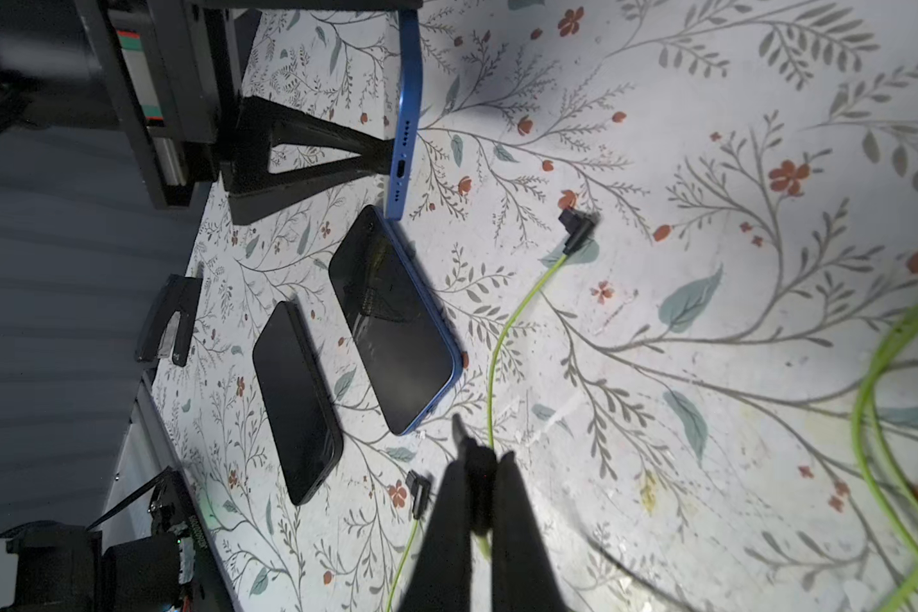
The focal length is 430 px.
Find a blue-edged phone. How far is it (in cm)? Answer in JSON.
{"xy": [401, 336], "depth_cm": 27.7}
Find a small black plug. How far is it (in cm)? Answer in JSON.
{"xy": [577, 224], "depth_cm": 21.8}
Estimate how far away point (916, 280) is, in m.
0.140
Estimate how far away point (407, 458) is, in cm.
26.7
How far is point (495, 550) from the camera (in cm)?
7.1
